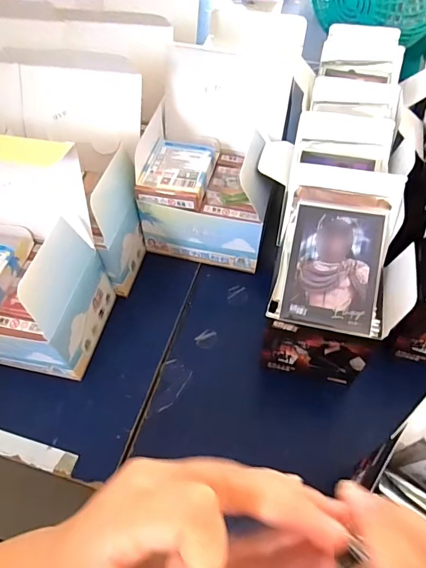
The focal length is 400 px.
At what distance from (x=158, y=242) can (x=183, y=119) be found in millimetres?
142

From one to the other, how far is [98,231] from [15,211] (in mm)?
84

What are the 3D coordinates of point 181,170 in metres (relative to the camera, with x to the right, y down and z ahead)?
(-0.032, -0.118, 0.422)

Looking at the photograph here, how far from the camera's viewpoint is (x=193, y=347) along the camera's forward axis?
0.429 meters

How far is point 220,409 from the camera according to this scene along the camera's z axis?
0.398 metres

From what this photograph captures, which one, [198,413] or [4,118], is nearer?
[198,413]

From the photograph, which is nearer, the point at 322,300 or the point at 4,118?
the point at 322,300

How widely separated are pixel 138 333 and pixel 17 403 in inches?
5.37

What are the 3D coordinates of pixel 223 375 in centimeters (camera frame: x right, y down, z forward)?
(1.1, 9.3, 41.1)

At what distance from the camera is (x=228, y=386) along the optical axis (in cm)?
40.6

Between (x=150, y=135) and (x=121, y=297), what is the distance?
0.587 ft

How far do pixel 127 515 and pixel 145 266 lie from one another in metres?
0.360

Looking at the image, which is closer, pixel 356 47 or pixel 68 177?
pixel 68 177

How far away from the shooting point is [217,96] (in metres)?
0.438

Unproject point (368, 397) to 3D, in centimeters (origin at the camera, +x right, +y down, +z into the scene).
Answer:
(15.5, 11.2, 40.1)

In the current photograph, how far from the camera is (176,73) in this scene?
1.410 ft

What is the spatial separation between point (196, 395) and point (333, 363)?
137mm

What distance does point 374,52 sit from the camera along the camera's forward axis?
18.46 inches

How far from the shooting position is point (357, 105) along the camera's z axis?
441 mm

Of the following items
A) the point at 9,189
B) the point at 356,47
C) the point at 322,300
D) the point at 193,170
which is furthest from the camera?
the point at 356,47

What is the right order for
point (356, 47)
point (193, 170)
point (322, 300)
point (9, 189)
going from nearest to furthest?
point (322, 300) → point (9, 189) → point (193, 170) → point (356, 47)

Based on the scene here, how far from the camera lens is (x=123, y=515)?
146 mm

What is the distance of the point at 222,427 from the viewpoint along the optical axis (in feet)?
1.291
